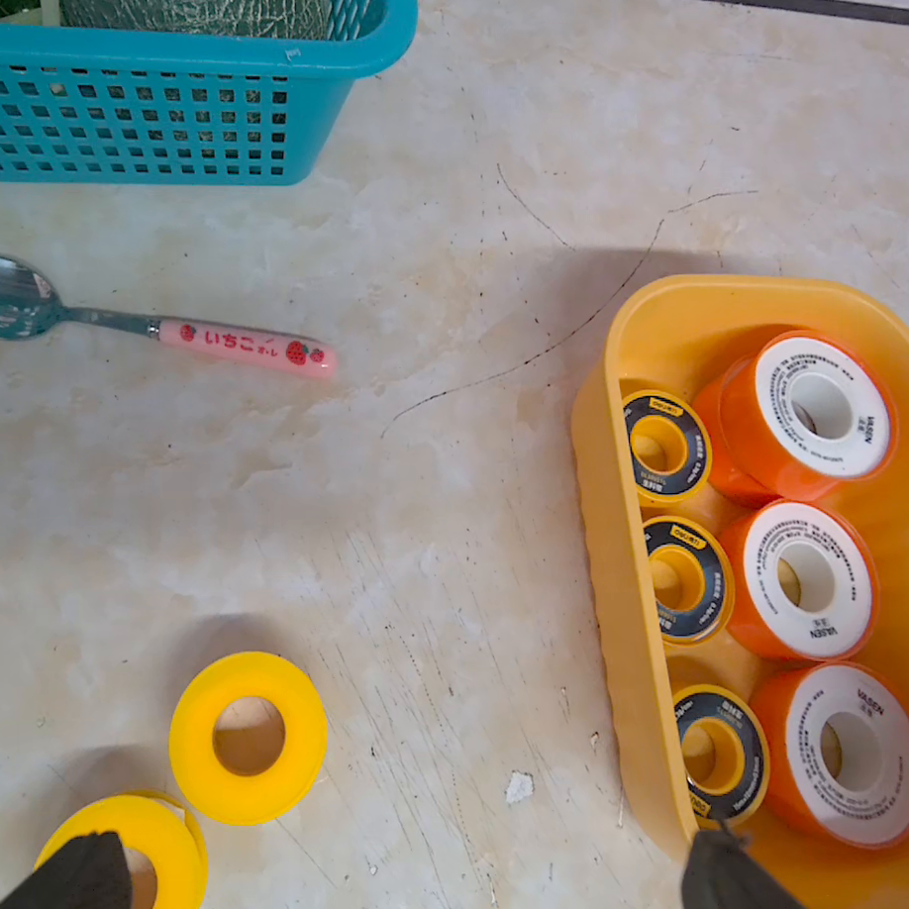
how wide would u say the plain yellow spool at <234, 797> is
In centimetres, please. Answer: Around 5.6cm.
